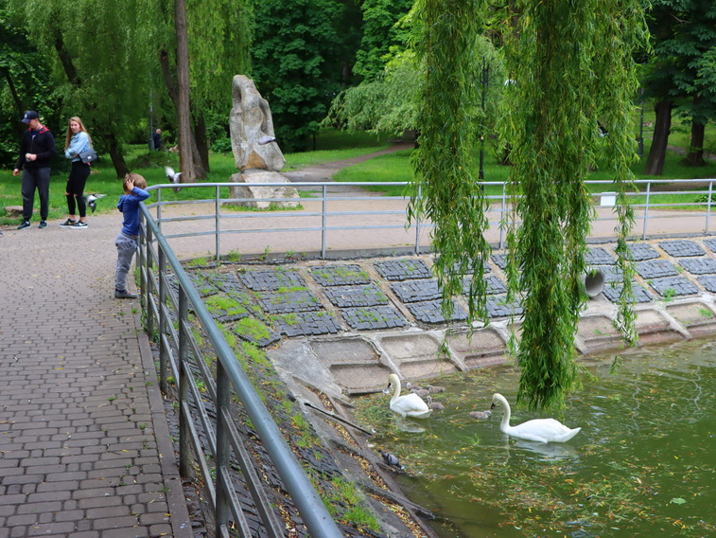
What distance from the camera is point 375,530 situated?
627cm

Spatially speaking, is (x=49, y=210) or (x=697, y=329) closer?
(x=697, y=329)

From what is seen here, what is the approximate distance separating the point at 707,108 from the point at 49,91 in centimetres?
2662

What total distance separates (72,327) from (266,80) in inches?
1781

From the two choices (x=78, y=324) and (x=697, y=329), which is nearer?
(x=78, y=324)

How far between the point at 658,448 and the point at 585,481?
1.57 metres

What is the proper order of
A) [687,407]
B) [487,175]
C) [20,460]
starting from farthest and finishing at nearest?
[487,175], [687,407], [20,460]

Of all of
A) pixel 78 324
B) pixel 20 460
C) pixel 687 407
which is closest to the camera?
pixel 20 460

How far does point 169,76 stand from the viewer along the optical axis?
87.5 feet

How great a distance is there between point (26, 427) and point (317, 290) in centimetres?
767

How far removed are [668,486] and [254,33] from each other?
150 feet

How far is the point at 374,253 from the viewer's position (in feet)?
48.8

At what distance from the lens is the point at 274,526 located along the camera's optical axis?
103 inches

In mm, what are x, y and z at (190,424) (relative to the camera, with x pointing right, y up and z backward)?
(-1005, -935, -4819)

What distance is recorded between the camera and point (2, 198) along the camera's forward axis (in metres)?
22.3

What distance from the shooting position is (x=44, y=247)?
1397 centimetres

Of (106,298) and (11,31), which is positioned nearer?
(106,298)

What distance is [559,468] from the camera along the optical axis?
29.6ft

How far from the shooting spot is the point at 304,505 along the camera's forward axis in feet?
6.42

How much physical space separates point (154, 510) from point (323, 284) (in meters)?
8.93

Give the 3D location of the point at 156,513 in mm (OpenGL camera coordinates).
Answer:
(-1138, -1382, -4535)

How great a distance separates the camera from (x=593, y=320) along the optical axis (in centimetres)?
1488

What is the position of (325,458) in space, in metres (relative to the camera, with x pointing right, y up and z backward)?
(-0.31, -1.81, -7.66)
